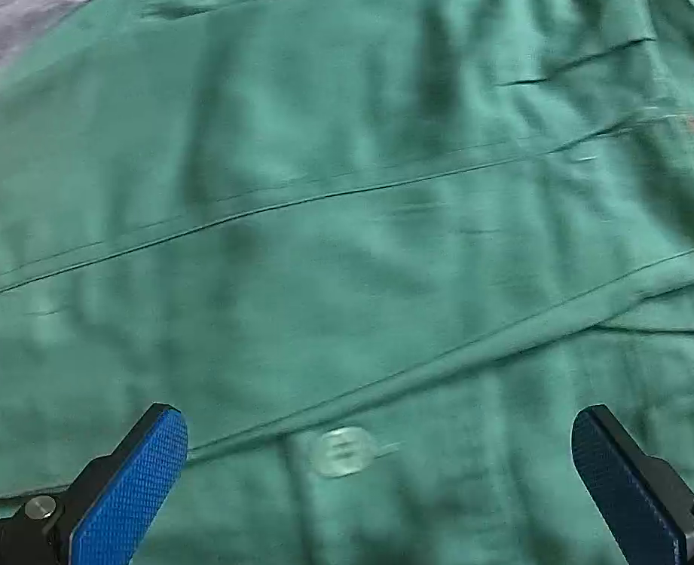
As seen in the photo, which lies farther from the camera: the spot at pixel x=689, y=391 or the spot at pixel x=88, y=335?
The spot at pixel x=88, y=335 is deeper.

Does the spot at pixel x=121, y=252 appear closer to the camera than the spot at pixel x=465, y=419 in this picture? Write 1 for yes and 0 for no.
0

I want to know how far the spot at pixel x=447, y=305 is from the camera.
I'd say 14.6 centimeters.

For this image, determine the depth of the spot at pixel x=661, y=261.
It's 13.9 centimeters away.

